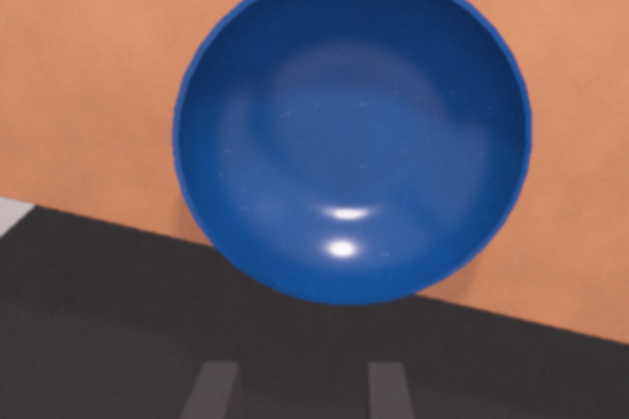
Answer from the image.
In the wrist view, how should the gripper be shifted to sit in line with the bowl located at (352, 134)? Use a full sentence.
For the TCP to aim directly at the bowl, the required in-plane correction is 0.012 metres right and 0.001 metres up.
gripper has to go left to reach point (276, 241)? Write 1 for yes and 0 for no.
1
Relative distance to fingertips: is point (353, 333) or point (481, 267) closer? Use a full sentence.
Relative to the fingertips, the closer of point (353, 333) and point (481, 267) is point (481, 267).
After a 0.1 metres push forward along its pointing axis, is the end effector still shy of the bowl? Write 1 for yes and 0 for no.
1
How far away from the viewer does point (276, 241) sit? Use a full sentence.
From where the picture was taken, point (276, 241) is about 0.301 metres away.
